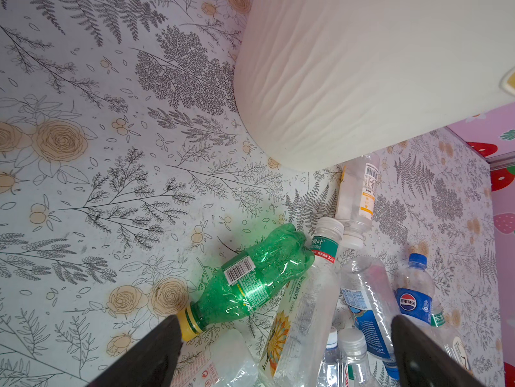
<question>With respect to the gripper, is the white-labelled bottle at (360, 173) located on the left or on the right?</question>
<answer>Easy: right.</answer>
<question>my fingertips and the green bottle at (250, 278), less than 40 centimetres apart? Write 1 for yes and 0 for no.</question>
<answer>1</answer>
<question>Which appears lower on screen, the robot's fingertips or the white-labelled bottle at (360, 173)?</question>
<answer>The robot's fingertips are lower in the camera image.</answer>
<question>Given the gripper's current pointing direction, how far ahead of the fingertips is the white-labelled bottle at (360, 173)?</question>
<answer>27 centimetres forward.</answer>
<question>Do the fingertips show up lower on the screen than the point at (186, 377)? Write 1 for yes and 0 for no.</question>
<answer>0.</answer>
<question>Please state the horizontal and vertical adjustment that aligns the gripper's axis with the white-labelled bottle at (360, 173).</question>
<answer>Go 12 centimetres right and 3 centimetres down.</answer>
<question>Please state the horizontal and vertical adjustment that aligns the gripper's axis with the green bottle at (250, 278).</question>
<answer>Move the gripper 4 centimetres left and 8 centimetres down.</answer>
